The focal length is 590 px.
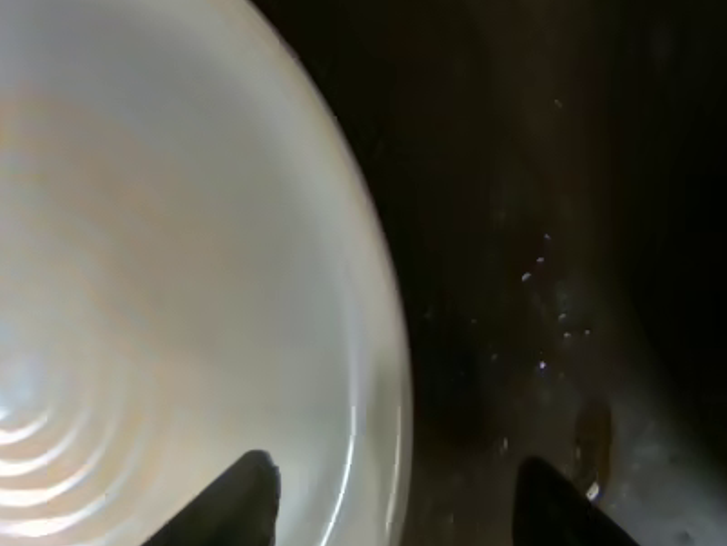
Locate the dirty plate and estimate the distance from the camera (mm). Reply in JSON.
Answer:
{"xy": [87, 305], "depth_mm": 128}

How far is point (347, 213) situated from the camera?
0.359ft

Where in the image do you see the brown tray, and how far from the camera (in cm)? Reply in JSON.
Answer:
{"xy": [542, 214], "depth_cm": 10.6}

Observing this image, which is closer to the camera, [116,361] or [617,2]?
[617,2]

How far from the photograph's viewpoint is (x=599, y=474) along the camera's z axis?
0.108 m

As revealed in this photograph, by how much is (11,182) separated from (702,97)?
139 millimetres

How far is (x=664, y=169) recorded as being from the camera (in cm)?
10.1

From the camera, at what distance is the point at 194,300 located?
0.396ft

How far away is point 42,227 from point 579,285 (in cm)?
11.2

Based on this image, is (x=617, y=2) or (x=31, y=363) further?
(x=31, y=363)

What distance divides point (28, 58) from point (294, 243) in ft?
0.219

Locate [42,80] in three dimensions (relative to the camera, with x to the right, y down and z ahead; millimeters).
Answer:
(-65, -39, 121)

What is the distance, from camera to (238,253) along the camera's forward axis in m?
0.118

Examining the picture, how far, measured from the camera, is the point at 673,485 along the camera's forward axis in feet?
0.345

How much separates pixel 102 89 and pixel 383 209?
61mm

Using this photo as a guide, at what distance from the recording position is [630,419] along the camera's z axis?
106mm

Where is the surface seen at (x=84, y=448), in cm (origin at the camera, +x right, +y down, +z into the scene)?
(-6.0, 3.8, 13.0)

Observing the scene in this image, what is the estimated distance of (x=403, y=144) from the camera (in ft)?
0.363
